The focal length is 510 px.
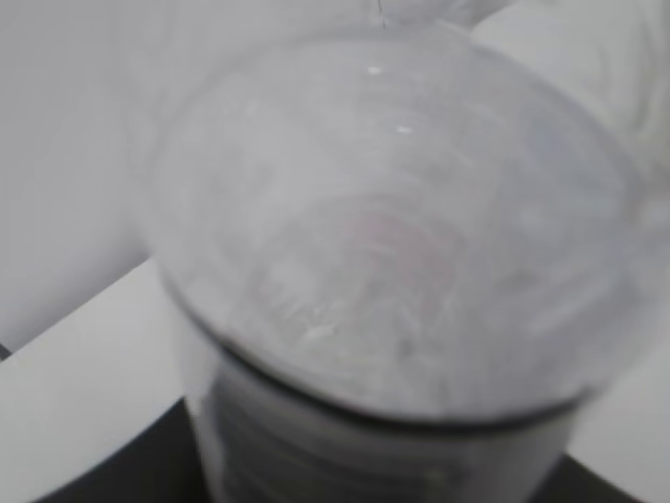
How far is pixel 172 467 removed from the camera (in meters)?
0.07

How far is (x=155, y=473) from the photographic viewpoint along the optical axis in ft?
0.23

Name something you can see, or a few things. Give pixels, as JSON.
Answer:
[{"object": "blurred clear bottle", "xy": [398, 261]}]

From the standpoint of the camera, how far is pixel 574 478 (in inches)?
2.80

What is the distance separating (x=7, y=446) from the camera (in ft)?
0.84

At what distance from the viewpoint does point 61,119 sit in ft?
0.97

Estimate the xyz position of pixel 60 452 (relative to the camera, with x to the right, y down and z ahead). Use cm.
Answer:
(-13.6, 10.4, 25.2)

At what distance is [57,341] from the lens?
0.988 feet

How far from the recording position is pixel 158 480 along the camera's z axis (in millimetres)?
68

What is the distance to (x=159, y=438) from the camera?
0.08 m
